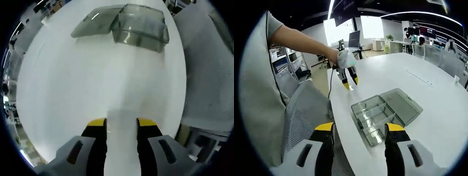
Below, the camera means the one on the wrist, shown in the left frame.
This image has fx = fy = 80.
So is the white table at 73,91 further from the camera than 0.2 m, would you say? No.
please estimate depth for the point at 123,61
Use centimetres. 15.4
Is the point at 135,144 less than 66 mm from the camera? No.
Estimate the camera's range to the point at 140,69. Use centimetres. 14.9
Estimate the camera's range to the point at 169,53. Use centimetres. 15.4
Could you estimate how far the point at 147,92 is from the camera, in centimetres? 14.1
